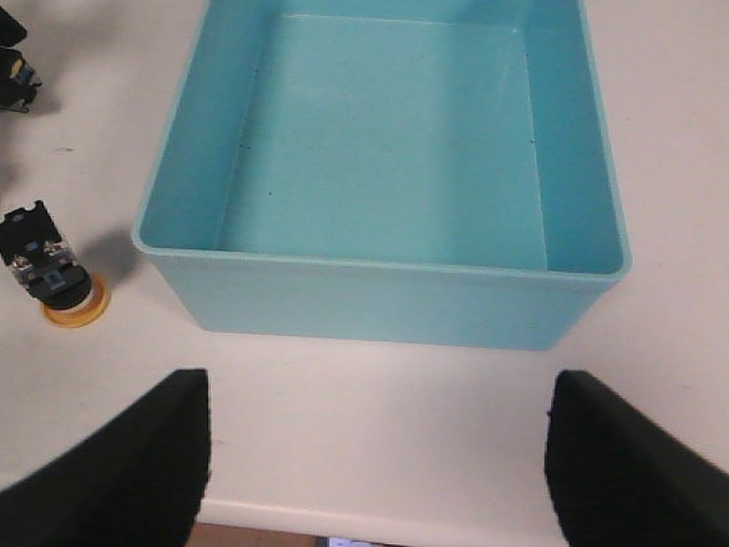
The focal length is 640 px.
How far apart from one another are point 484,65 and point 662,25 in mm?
169

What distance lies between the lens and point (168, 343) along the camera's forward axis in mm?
396

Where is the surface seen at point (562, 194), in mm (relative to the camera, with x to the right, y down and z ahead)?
(124, -49, 399)

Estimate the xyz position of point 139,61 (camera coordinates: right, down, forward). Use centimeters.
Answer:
(-17.9, -16.9, 52.2)

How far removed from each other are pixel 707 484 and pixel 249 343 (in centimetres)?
33.5

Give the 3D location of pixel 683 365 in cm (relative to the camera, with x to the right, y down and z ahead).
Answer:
(19.2, 5.6, 38.6)

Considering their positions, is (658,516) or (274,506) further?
(274,506)

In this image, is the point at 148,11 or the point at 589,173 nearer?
the point at 589,173

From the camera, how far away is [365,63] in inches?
20.18

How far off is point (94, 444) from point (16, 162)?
1.466 feet

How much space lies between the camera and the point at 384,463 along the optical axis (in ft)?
1.17

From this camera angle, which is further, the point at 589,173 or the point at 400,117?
the point at 400,117

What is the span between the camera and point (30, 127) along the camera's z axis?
486 millimetres

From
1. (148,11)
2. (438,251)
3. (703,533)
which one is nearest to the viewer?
(703,533)

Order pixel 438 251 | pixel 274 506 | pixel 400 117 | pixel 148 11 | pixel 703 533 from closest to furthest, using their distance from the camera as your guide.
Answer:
pixel 703 533 → pixel 274 506 → pixel 438 251 → pixel 400 117 → pixel 148 11

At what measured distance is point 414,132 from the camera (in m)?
0.47

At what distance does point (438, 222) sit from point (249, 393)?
165 mm

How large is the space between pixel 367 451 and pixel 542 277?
0.459 feet

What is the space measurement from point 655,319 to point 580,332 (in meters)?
0.05

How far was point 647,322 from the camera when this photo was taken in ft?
1.31

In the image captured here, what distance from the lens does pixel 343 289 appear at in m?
0.33

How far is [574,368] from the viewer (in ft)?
1.26

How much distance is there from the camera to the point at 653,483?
0.261 feet
